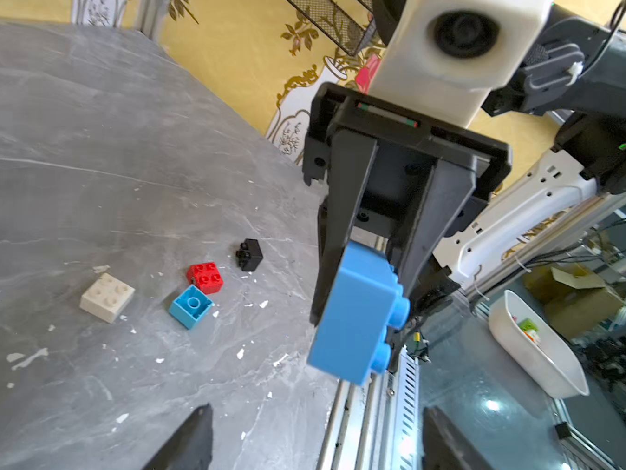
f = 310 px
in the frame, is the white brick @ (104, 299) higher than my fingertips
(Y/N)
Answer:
Y
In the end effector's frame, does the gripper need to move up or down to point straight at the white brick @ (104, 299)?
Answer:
down
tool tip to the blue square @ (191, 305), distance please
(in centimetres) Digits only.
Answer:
28.6
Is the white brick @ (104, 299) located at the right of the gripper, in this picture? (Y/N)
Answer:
N
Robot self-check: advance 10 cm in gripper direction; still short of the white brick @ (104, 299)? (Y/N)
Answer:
Y
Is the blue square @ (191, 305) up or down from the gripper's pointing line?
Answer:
down
